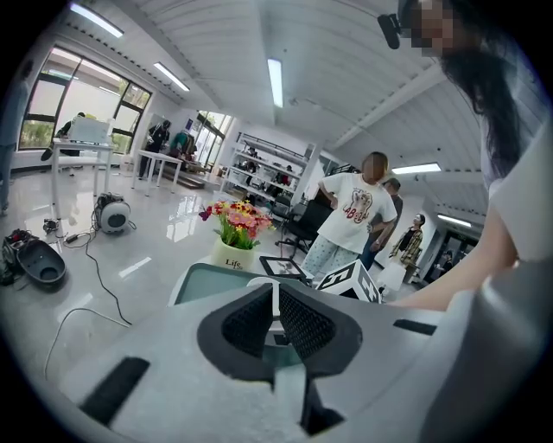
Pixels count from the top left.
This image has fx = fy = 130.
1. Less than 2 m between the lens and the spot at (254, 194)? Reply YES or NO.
NO
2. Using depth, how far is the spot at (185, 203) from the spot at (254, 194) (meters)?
roughly 1.98 m
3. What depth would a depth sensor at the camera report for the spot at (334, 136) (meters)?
roughly 2.96 m
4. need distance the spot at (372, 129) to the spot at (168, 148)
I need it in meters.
roughly 6.11 m
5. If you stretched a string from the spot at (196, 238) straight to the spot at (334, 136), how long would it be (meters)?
roughly 3.84 m
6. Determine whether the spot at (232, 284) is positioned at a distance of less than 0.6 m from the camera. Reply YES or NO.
YES
